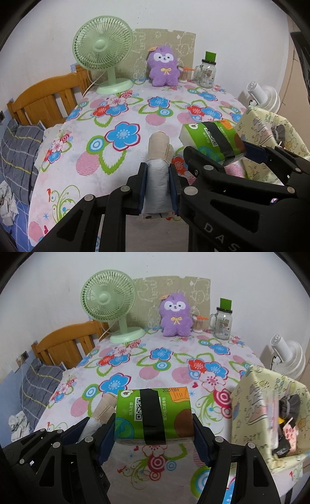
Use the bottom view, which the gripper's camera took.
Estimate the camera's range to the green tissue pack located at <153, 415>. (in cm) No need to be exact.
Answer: ~10 centimeters.
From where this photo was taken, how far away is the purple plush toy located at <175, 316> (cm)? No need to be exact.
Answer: ~43 centimeters.
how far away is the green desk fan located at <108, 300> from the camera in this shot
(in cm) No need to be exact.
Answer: ~31 centimeters.
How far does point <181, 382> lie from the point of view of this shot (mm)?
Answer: ~275 millimeters.
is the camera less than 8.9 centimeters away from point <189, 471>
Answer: No.
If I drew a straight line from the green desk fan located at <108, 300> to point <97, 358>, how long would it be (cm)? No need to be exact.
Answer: ~22 centimeters.
